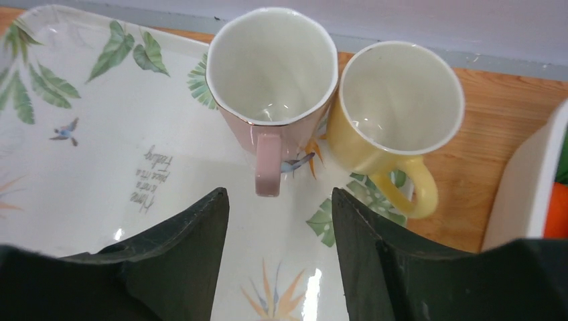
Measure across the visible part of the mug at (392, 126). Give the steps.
Real span ≈ 11.1 cm
Edge pixels: (375, 184), (417, 44)
Span in the image = sqrt((417 - 375)^2 + (184 - 44)^2) = 146 px
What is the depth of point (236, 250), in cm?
25.5
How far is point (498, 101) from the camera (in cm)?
29.6
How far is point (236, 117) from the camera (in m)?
0.17
